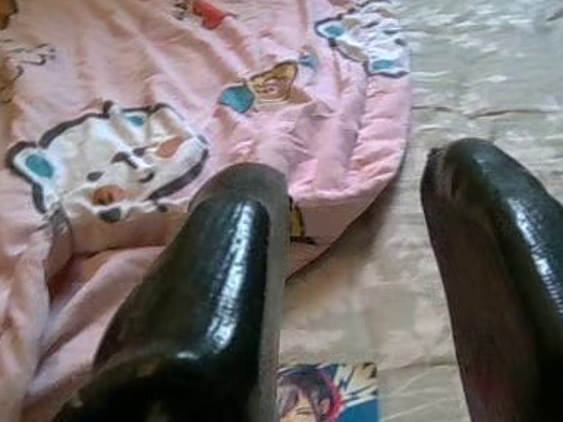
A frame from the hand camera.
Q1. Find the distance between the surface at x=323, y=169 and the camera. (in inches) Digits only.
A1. 22

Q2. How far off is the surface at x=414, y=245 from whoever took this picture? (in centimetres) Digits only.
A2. 51

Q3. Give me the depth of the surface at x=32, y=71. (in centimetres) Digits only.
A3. 70

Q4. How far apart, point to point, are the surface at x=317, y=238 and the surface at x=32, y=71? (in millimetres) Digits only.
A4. 409

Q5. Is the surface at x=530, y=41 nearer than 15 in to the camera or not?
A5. nope

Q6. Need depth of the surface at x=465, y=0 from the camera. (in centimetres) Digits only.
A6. 86

